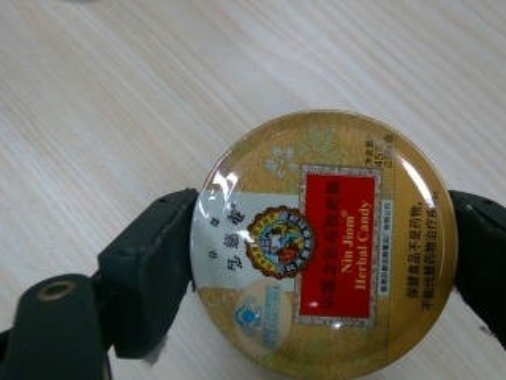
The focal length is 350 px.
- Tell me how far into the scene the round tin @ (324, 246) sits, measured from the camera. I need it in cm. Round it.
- Somewhere near 8 cm.
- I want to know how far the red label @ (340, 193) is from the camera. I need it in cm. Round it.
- Maybe 8 cm.
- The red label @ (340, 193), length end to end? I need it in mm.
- Probably 32 mm.
